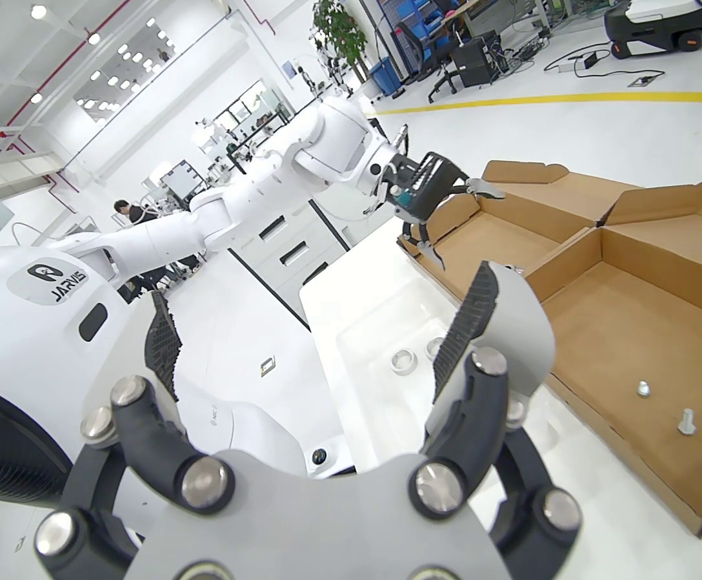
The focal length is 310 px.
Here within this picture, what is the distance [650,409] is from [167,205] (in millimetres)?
6257

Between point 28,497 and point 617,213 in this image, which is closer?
point 28,497

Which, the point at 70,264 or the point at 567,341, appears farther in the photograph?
the point at 567,341

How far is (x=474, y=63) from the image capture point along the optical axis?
3204 mm

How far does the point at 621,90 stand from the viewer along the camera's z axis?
191.9 cm

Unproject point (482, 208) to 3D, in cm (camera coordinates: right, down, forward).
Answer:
(30.7, -19.1, 75.0)

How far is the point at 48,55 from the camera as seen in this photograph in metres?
3.809

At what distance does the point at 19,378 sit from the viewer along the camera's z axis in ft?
0.867

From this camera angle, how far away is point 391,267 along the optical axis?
81.2 centimetres

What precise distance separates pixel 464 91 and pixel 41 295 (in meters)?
4.268

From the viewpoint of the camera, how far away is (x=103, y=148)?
16.377 ft

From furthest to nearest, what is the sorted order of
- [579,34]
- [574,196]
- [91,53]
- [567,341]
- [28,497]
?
[91,53] → [579,34] → [574,196] → [567,341] → [28,497]

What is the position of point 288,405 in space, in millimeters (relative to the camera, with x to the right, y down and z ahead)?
(-350, 614, 1658)

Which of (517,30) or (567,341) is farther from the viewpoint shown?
(517,30)

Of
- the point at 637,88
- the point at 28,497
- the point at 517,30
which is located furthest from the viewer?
the point at 517,30

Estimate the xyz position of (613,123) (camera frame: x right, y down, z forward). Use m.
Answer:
(1.534, -0.967, 1.781)

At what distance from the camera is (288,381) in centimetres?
180.0

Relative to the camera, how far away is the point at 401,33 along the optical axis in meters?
3.894

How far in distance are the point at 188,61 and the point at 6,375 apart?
21.325 feet

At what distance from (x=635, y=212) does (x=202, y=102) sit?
6.430m

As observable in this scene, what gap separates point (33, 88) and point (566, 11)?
7.480 metres

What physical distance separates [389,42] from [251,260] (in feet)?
14.709

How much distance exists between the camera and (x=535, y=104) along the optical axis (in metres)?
2.448
